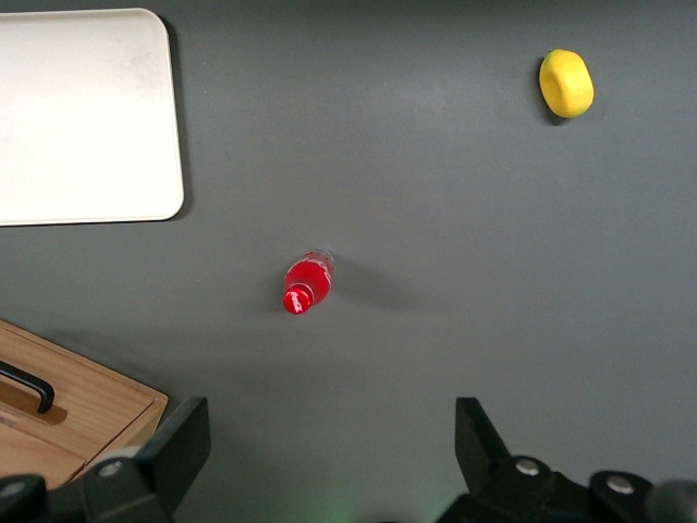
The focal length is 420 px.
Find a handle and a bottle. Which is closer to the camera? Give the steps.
Handle: at (13, 373), depth ≈ 49.6 cm
Bottle: at (308, 278), depth ≈ 44.9 cm
Comparison: 44.9 < 49.6
Answer: bottle
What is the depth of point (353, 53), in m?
0.549
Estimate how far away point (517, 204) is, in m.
0.579
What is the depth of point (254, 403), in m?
0.633
